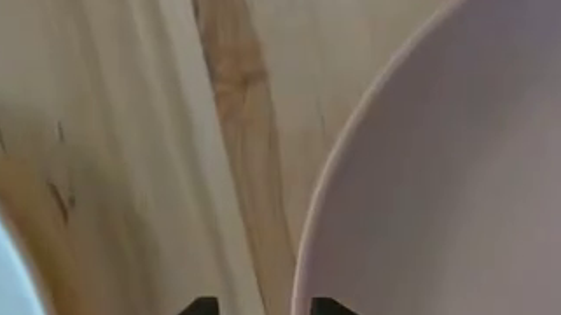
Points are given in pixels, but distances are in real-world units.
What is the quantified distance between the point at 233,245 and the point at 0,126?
7.7cm

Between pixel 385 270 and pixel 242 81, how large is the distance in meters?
0.067

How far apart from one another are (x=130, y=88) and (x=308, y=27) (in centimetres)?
5.3

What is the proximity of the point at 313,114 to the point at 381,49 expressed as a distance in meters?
0.025

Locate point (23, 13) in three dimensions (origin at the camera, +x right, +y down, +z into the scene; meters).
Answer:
(-0.075, -0.042, 0.163)

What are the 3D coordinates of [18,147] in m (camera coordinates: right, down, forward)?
(-0.078, -0.003, 0.161)

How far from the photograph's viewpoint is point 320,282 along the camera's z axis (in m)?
0.159

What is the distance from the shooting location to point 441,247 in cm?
16.2

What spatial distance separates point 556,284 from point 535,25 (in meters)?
0.070

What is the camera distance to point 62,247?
0.526ft

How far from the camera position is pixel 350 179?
6.32 inches

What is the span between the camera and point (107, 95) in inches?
6.39

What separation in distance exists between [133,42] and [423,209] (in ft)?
0.309

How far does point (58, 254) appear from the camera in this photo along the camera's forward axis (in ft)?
0.525

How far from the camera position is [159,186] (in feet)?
0.530

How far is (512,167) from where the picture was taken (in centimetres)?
16.3

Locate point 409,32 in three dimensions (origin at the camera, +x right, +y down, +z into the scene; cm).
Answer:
(3.5, -3.3, 16.4)

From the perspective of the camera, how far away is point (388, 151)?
0.162 m
